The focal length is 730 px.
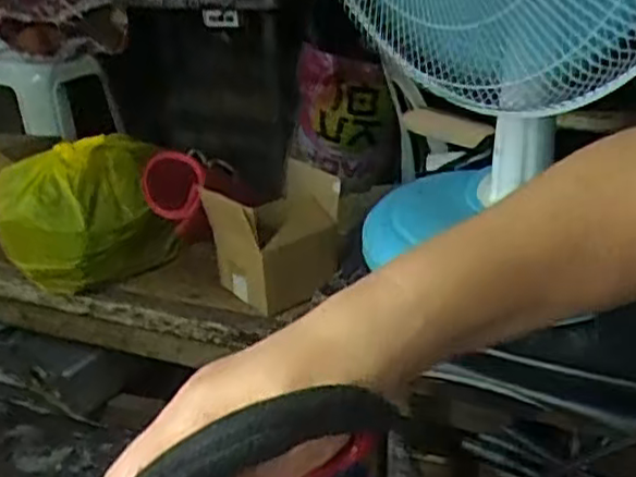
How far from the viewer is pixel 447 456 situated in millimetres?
1059

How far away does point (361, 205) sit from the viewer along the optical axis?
1.43 m

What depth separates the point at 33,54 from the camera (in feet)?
6.82

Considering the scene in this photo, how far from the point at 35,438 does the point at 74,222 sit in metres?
0.63

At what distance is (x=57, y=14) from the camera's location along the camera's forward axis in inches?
83.91

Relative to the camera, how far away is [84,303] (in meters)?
1.17

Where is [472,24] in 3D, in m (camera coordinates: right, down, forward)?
(0.122, -0.169, 0.572)

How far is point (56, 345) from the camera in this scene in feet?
4.11

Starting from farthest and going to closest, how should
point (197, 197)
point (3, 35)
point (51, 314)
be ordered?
point (3, 35)
point (51, 314)
point (197, 197)

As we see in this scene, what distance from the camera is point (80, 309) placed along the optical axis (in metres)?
1.18

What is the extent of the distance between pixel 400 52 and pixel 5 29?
1.62m

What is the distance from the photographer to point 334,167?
2.28 meters

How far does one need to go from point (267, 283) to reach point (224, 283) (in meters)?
0.13

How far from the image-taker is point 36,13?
83.89 inches

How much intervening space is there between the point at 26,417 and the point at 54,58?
5.982 feet

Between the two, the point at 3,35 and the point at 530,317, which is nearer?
the point at 530,317

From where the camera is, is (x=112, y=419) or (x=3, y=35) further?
(x=3, y=35)

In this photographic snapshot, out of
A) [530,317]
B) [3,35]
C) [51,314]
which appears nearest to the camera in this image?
[530,317]

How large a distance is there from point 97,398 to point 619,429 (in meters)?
0.92

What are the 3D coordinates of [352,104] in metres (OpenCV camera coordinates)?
(0.103, -0.402, 2.186)

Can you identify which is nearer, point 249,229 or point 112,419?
point 249,229

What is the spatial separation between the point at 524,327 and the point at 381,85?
1.76 meters

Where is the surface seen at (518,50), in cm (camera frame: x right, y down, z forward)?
(16.4, -15.3, 59.0)
